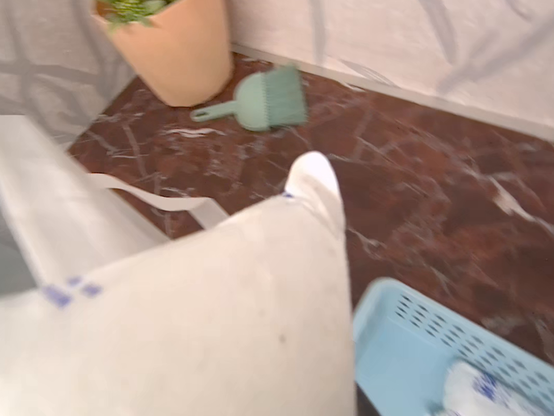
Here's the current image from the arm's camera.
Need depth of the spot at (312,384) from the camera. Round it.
7cm
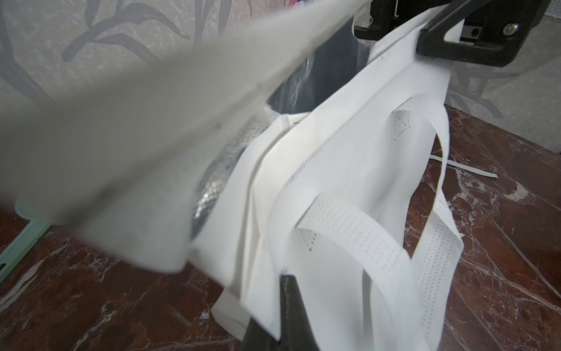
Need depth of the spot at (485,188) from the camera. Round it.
38cm
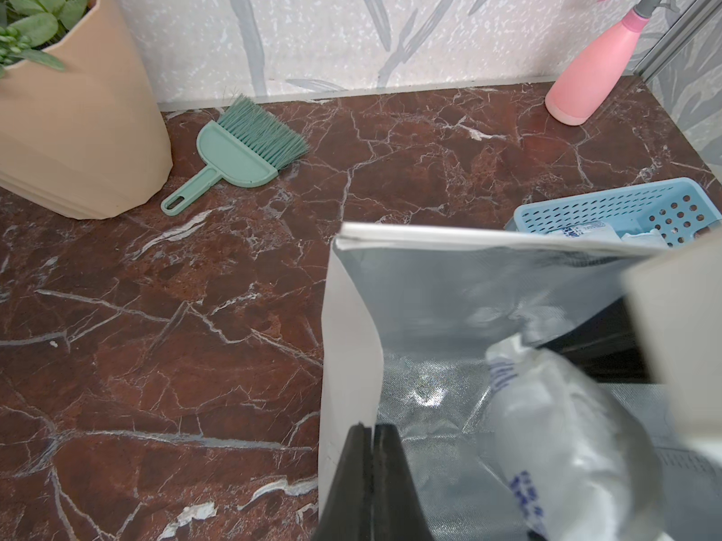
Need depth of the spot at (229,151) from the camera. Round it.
42cm
